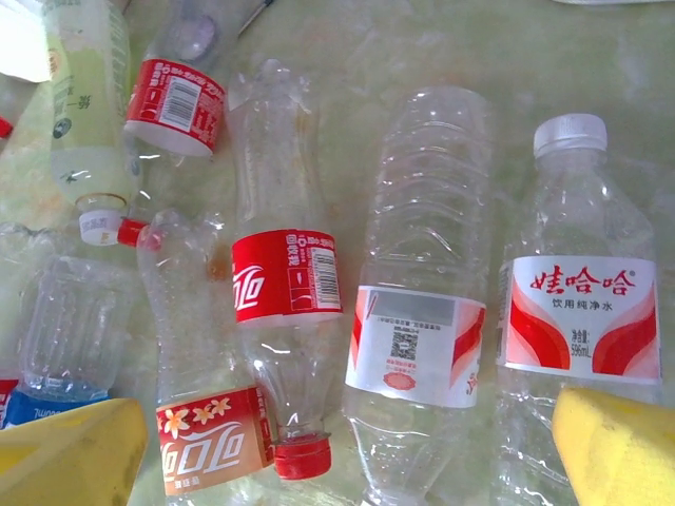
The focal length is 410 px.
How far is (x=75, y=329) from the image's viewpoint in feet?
0.998

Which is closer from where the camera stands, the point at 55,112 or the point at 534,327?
the point at 534,327

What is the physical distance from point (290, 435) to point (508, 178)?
0.626 feet

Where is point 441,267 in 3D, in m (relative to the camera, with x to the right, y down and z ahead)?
(0.047, 0.006, 0.190)

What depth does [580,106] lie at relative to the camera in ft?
0.776

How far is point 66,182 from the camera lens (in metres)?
0.294

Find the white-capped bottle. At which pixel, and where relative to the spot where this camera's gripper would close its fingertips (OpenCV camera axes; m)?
[586, 296], offset (0.097, -0.019, 0.070)

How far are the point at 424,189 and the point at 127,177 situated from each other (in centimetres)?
23.0

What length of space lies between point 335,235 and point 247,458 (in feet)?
0.465

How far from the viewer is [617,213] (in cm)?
17.8

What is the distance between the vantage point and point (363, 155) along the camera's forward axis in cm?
27.9

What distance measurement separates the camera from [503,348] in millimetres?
182

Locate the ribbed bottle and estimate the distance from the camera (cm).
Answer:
[427,296], 18.8 cm

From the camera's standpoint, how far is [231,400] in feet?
0.736

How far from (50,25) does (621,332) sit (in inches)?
17.24

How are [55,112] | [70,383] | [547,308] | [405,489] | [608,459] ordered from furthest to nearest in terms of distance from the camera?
[55,112]
[70,383]
[405,489]
[547,308]
[608,459]

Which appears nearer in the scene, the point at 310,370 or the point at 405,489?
the point at 405,489

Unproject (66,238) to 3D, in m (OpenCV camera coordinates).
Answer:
(-0.246, -0.013, 0.365)

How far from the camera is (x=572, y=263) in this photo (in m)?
0.167
